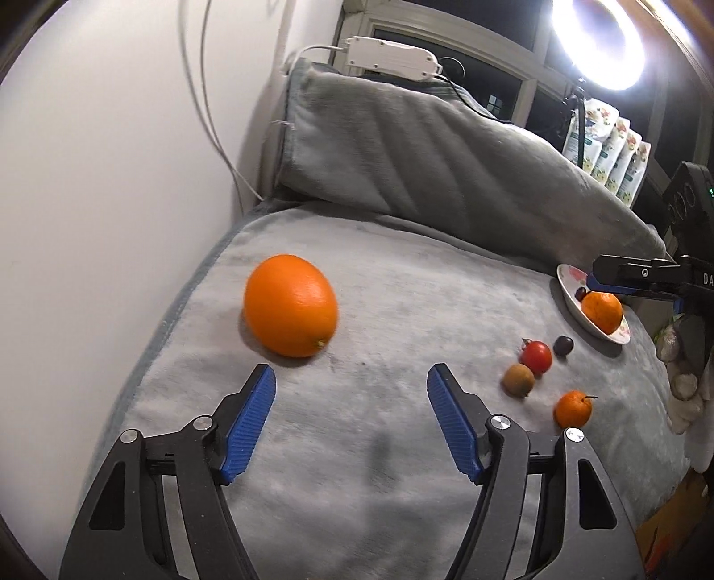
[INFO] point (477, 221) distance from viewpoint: 35.5cm.
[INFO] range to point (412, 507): 12.1cm.
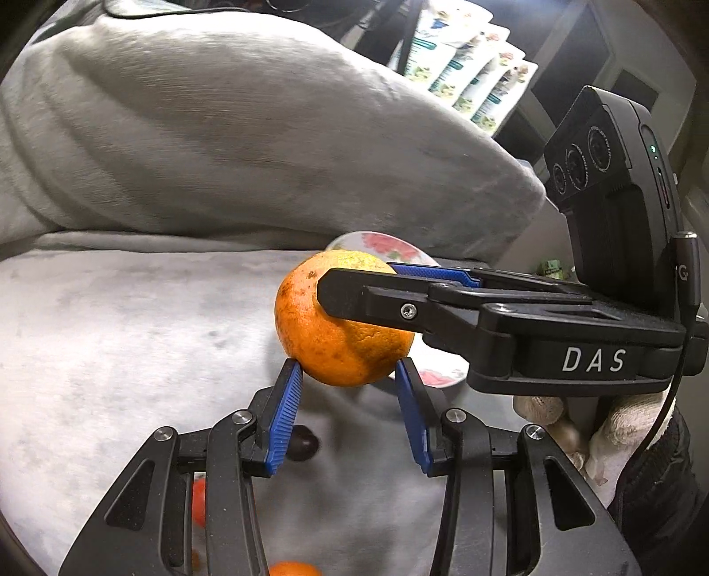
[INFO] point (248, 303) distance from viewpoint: 20.9cm.
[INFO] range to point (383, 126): 18.7cm.
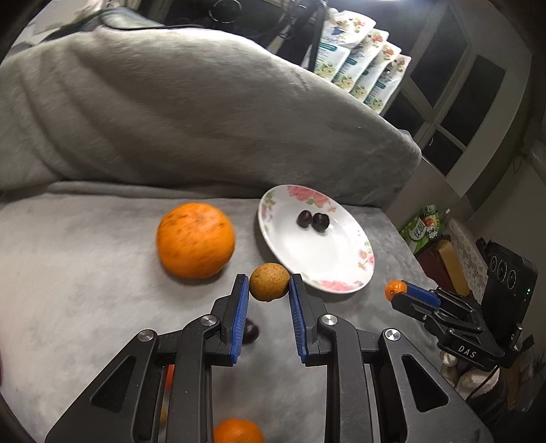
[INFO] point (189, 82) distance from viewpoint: 14.7cm.
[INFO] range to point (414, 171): 40.9cm.
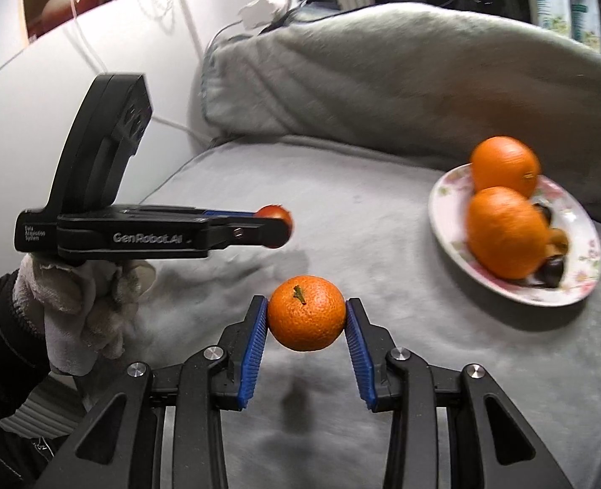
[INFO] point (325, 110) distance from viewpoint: 31.8cm.
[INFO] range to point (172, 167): 45.2cm.
